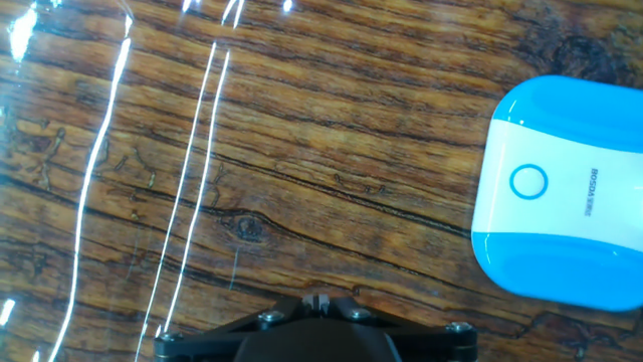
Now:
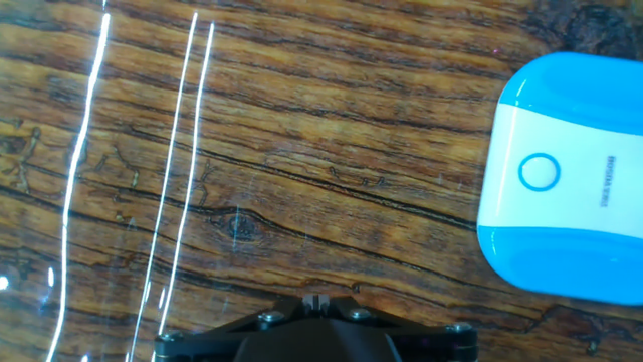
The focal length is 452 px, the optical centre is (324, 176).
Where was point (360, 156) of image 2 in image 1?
[363, 165]
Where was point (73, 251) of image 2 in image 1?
[87, 247]
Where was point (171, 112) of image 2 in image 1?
[189, 118]
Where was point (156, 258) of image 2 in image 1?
[167, 257]
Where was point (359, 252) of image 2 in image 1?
[359, 256]
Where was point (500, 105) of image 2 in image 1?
[494, 121]
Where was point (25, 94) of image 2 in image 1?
[54, 96]
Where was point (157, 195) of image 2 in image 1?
[171, 196]
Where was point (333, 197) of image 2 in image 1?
[336, 203]
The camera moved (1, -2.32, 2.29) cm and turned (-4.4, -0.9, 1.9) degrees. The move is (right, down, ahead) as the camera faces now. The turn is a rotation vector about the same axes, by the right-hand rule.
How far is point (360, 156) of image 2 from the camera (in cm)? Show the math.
In image 1: (363, 165)
Lens distortion: small
Without the rotation = (363, 165) rotated by (4.4, 0.9, -1.9) degrees = (369, 129)
Disparity in y = 129 - 156 = -27 px
Pixels from centre = 129 - 176 = -47 px
Depth = (focal length × move down - pixels from centre × move ahead) / disparity = (452 × (-2.32) - (-47) × 2.29) / (-27) = (-1048.64 - (-107.63)) / (-27) = -941.01 / (-27) = 34.9 cm
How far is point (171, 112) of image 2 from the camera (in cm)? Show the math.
In image 1: (189, 118)
Lens distortion: small
Without the rotation = (189, 118) rotated by (4.4, 0.9, -1.9) degrees = (193, 87)
Disparity in y = 87 - 112 = -25 px
Pixels from centre = 87 - 176 = -89 px
Depth = (focal length × move down - pixels from centre × move ahead) / disparity = (452 × (-2.32) - (-89) × 2.29) / (-25) = (-1048.64 - (-203.81)) / (-25) = -844.83 / (-25) = 33.8 cm
